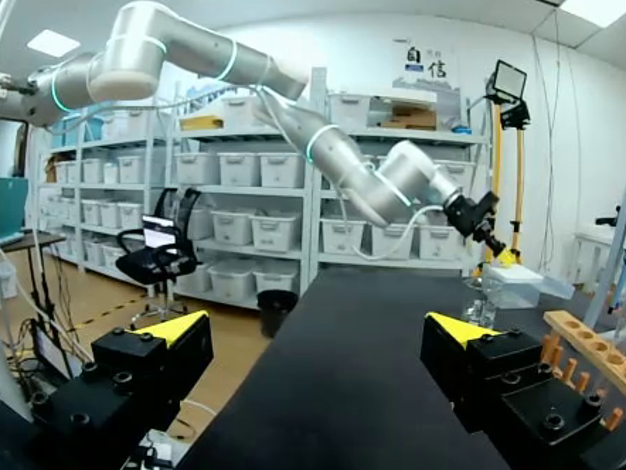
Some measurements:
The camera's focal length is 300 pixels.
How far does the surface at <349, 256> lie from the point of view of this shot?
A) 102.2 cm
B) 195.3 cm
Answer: B) 195.3 cm
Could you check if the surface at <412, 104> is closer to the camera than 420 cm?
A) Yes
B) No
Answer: A) Yes
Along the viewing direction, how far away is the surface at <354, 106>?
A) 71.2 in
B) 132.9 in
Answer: A) 71.2 in
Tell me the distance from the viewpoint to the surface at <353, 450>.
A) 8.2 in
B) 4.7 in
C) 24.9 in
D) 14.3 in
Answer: A) 8.2 in
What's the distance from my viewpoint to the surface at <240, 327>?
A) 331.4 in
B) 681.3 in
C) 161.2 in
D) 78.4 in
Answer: D) 78.4 in
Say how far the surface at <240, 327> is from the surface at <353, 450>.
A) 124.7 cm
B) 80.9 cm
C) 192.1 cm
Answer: C) 192.1 cm
